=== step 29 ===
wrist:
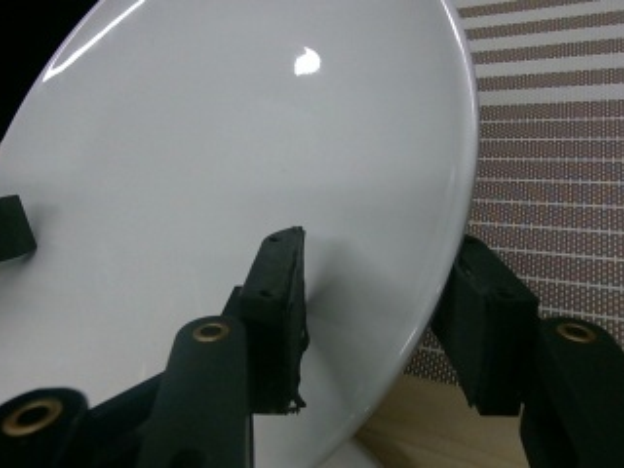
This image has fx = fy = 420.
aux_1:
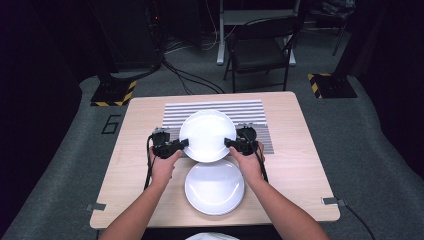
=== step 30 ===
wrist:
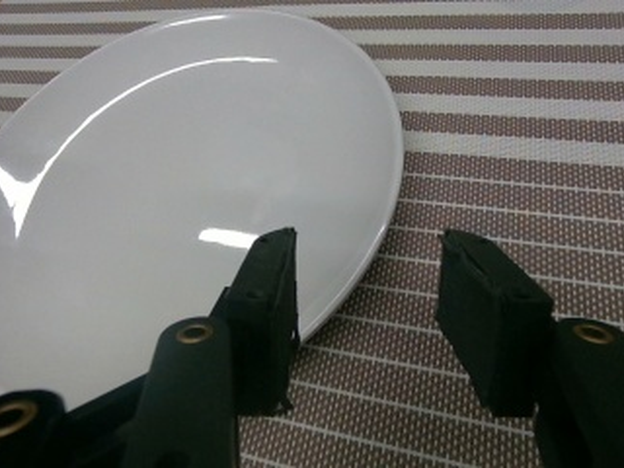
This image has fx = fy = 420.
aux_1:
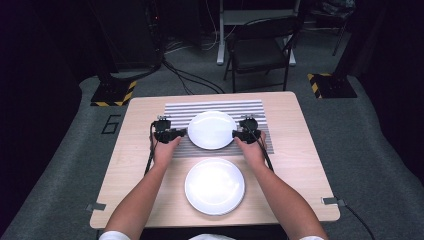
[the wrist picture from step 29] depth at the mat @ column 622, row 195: 7.0 in
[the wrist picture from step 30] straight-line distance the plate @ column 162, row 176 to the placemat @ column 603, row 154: 7.3 in
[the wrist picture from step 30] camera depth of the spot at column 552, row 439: 2.6 in
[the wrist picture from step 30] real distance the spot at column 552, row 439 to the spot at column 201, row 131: 7.2 in
